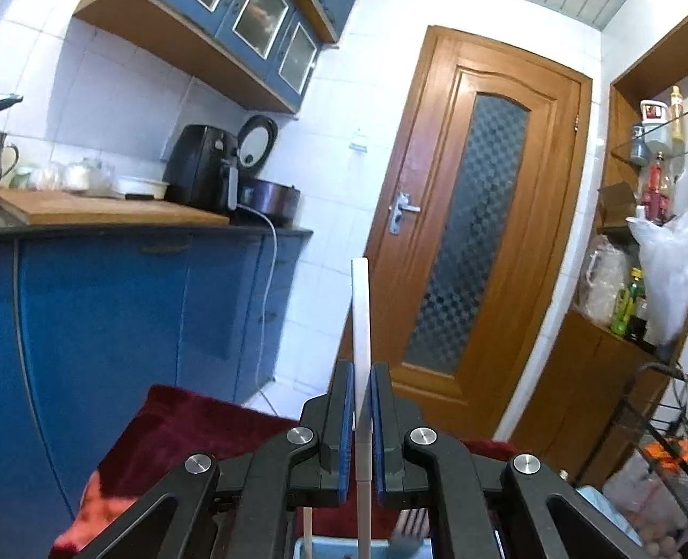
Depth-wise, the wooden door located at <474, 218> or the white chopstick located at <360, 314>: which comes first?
I'd say the white chopstick.

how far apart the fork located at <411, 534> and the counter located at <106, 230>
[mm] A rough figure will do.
I'd say 620 mm.

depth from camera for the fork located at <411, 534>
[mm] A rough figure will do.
Roughly 164 mm from the viewpoint.

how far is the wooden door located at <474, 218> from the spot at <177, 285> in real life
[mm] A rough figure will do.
About 1153 mm, straight-line.

